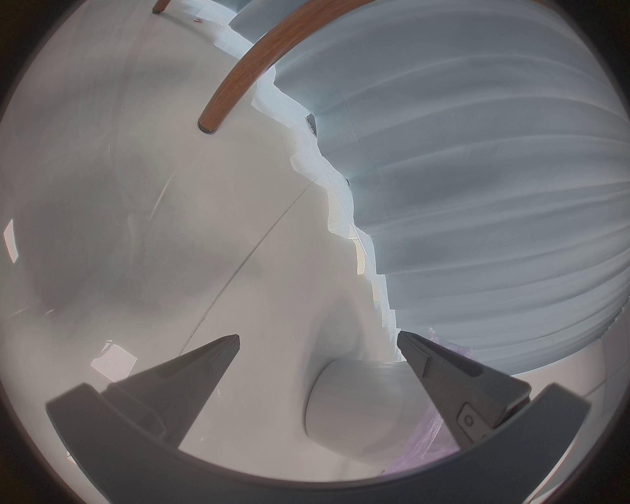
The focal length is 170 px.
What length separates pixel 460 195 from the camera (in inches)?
11.12

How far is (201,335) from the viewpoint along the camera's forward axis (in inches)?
5.27

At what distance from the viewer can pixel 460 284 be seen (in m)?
0.491

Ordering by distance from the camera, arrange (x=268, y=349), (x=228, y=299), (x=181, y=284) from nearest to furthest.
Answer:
(x=181, y=284), (x=228, y=299), (x=268, y=349)

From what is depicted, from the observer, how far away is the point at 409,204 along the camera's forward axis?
0.353 metres

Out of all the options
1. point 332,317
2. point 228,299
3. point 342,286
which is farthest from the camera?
point 342,286

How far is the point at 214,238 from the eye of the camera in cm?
16.4

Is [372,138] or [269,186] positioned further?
[372,138]

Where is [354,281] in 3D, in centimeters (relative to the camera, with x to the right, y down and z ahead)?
(10.9, 7.9, 46.7)

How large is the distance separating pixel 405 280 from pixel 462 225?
286 millimetres

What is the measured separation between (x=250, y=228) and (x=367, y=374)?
28.6 cm

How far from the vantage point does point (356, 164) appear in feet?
1.250

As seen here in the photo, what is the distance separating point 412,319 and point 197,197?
83.7 centimetres

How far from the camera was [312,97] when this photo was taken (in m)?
0.283

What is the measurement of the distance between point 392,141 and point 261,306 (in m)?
0.384

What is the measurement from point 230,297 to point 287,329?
104mm

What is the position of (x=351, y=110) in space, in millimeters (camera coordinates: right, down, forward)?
(64, -252, 244)

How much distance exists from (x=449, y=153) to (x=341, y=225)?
0.315 m

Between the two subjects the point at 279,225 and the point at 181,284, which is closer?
the point at 181,284

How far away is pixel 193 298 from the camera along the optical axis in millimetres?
135

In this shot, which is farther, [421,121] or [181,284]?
[421,121]

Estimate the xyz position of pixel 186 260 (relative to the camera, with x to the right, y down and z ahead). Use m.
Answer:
(-0.120, 0.006, 0.135)

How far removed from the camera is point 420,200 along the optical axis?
33.7 centimetres
